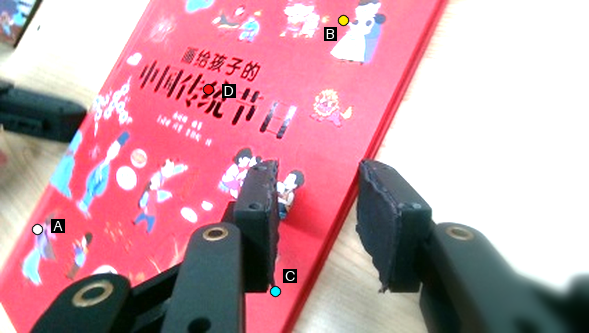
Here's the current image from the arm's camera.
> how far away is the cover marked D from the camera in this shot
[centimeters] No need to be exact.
15
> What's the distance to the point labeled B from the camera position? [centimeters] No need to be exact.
12
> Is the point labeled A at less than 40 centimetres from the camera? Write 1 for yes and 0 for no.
1
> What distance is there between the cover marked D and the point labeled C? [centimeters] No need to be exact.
10
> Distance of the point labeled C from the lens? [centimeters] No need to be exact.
10
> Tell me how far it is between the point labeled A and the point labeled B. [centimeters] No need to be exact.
21
